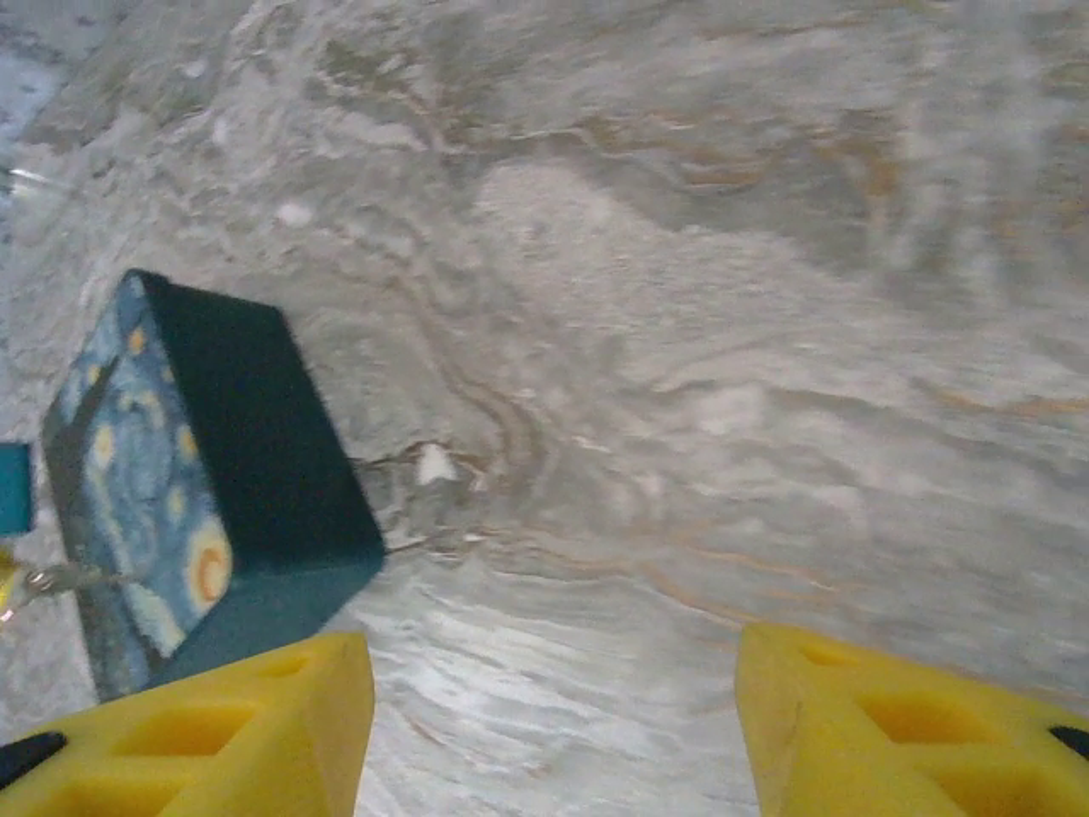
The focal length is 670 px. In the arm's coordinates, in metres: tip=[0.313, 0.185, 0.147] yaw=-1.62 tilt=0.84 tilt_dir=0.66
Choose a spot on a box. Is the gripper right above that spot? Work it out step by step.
Box: at (223, 462)
Going straight down, the gripper lands at: (811, 579)
Offset right in the image ≈ -0.204 m
Offset up in the image ≈ 0.043 m
Image right, in the arm's axes = (cos(yaw), sin(yaw)) = (cos(-1.62), sin(-1.62)) = (-0.049, -0.999)
Image up, in the arm's axes = (-sin(yaw), cos(yaw)) = (0.999, -0.049)
Move = offset right × image right + offset up × image up = -0.204 × (-0.049, -0.999) + 0.043 × (0.999, -0.049) = (0.053, 0.202) m
New position = tip + move = (0.313, 0.185) + (0.053, 0.202) = (0.366, 0.387) m
Length of the move = √(0.053² + 0.202²) = 0.209 m
Lined up (within 0.02 m)? 0.209 ≥ 0.02, so no
